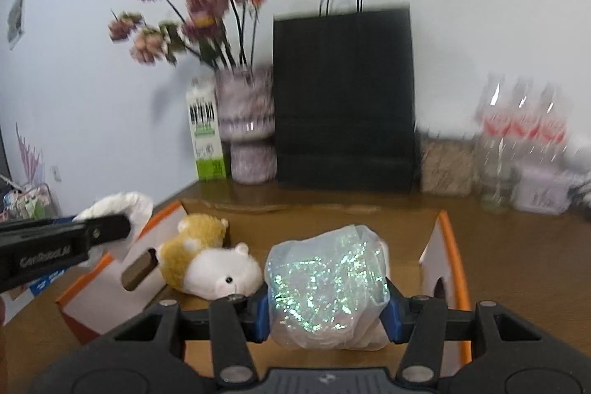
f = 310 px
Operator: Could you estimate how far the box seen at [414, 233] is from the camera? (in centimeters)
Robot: 33.5cm
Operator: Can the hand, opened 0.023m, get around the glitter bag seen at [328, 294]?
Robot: Nope
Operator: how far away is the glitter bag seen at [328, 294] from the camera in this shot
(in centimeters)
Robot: 11.7cm
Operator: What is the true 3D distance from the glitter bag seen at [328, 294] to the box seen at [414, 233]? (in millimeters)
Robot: 238mm
